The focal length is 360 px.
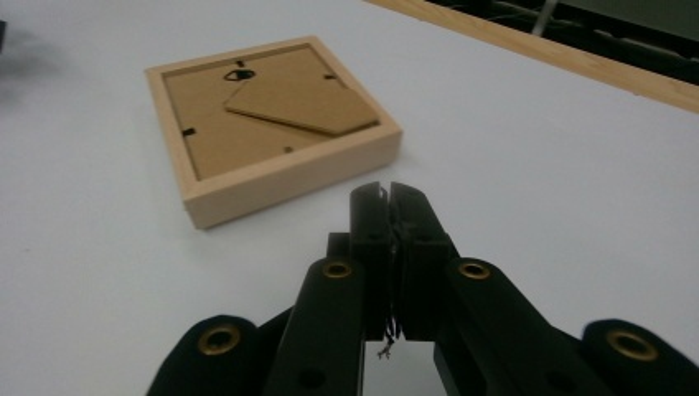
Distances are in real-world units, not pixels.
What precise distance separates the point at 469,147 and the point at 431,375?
0.492 ft

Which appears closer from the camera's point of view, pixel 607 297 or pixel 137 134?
pixel 607 297

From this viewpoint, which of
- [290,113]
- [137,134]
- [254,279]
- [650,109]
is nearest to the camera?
[254,279]

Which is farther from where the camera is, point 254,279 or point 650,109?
point 650,109

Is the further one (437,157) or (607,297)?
(437,157)

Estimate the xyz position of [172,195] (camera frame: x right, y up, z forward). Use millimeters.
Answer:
(-99, 1, 201)

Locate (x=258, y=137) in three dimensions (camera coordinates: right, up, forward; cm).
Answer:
(-5.0, 3.3, 19.7)

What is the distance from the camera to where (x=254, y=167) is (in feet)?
0.586

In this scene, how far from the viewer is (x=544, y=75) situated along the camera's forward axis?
1.017ft

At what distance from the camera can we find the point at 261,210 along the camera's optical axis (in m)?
0.198

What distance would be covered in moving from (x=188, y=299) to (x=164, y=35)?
25.8cm

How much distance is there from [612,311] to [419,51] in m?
0.247

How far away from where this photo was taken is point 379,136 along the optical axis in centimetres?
19.8

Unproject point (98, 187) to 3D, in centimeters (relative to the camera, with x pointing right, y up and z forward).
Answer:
(-14.2, 0.6, 20.2)

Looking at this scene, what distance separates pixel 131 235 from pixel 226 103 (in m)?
0.089

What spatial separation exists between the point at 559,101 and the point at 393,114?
0.140 metres

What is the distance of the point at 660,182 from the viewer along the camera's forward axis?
232 mm

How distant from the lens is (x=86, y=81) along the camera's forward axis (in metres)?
0.265

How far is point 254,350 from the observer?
0.182 ft

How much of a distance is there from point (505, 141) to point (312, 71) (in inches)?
5.56

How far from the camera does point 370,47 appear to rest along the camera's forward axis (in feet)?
1.054

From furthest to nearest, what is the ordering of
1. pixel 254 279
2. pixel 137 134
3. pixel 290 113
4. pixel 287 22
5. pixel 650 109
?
pixel 287 22, pixel 650 109, pixel 137 134, pixel 290 113, pixel 254 279

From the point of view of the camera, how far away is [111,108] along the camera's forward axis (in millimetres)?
247
